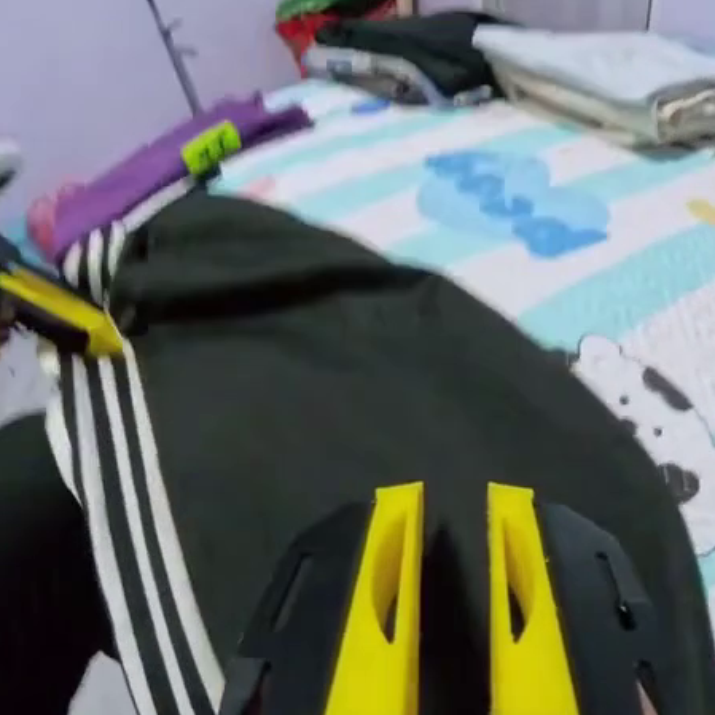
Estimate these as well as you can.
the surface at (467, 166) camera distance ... 20.9 inches
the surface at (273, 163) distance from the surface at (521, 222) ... 14.0 inches
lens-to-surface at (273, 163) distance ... 24.2 inches
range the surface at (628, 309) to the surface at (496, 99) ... 21.2 inches
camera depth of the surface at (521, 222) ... 16.8 inches
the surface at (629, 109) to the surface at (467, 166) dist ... 8.8 inches
